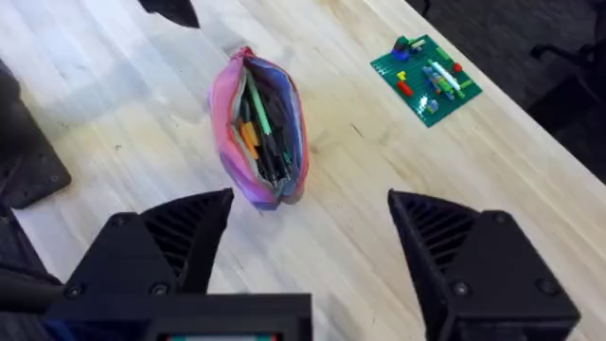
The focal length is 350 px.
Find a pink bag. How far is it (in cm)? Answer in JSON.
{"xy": [266, 193], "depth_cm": 43.6}
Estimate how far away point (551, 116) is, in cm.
141.8
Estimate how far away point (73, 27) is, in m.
0.55
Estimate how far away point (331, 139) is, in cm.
55.1
